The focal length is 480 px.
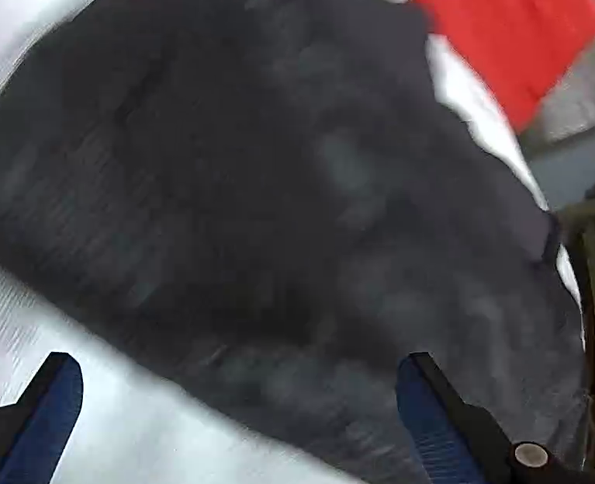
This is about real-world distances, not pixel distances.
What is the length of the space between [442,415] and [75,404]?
0.087 m

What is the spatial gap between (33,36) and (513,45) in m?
0.729

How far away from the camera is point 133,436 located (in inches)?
5.79

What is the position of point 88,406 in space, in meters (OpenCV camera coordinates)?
(-0.067, 0.054, 0.138)

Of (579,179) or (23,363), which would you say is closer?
(23,363)

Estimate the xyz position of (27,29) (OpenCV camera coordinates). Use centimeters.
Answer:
(-10.6, -8.6, 15.5)

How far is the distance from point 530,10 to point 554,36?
0.071 metres

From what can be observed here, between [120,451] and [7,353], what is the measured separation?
50 mm

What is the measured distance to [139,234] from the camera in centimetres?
13.1

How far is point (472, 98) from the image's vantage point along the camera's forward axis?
567 mm

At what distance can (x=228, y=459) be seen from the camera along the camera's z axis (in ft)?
0.565

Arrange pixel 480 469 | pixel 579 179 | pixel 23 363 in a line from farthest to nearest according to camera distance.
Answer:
pixel 579 179
pixel 23 363
pixel 480 469

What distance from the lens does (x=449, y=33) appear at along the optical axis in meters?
0.626

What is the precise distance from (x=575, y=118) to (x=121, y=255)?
3.451 feet

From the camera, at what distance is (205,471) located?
16.3 centimetres

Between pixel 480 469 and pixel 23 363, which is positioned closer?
pixel 480 469

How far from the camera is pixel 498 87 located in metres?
0.690

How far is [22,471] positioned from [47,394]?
0.85 inches

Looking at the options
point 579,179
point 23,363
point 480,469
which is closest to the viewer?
point 480,469

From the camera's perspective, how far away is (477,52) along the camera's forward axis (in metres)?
0.652

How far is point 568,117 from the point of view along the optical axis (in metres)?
0.900

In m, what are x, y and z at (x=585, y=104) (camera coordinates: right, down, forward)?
(0.630, -0.286, 0.864)
